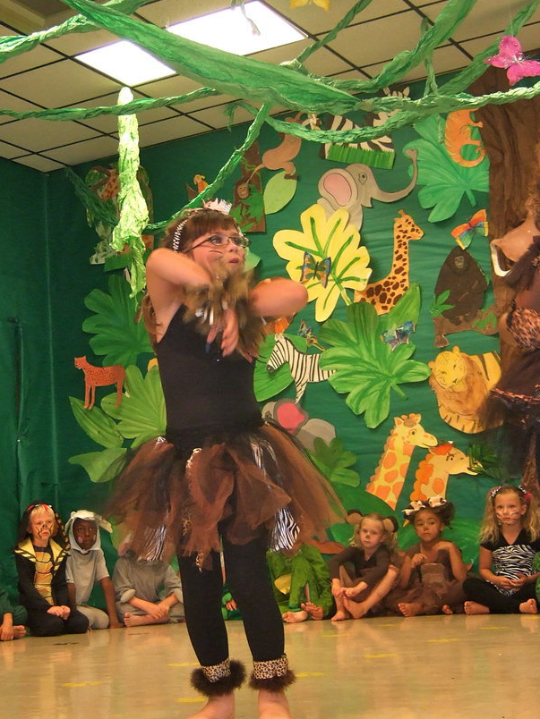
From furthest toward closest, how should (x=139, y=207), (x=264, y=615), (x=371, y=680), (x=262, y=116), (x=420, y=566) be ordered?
1. (x=420, y=566)
2. (x=139, y=207)
3. (x=262, y=116)
4. (x=371, y=680)
5. (x=264, y=615)

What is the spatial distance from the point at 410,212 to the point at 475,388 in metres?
1.08

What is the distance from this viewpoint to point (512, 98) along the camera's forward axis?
385 cm

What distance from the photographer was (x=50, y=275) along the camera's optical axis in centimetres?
709

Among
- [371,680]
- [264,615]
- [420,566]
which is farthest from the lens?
[420,566]

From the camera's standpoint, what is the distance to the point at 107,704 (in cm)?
275

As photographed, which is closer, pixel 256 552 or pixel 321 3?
pixel 256 552

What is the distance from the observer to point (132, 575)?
19.6 ft

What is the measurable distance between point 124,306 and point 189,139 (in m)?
1.16

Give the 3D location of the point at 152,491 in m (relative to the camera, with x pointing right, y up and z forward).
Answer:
(-0.26, -0.30, 2.35)

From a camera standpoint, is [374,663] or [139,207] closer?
[374,663]

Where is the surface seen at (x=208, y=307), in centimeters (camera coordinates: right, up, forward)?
(-14, 11, 228)

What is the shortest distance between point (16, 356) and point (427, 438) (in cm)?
274

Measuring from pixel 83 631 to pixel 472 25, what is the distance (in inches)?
151

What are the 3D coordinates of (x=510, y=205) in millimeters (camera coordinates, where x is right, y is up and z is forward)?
(1294, 831, 5678)

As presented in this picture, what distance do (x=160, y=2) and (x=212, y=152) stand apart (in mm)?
1733

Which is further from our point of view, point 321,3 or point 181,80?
point 181,80

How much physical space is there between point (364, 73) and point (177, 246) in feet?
12.8

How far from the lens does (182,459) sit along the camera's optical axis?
232 cm

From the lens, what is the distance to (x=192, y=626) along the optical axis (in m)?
2.33

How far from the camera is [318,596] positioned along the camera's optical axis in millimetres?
5537

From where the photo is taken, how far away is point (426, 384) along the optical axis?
5.89 m

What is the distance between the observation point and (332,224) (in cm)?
620
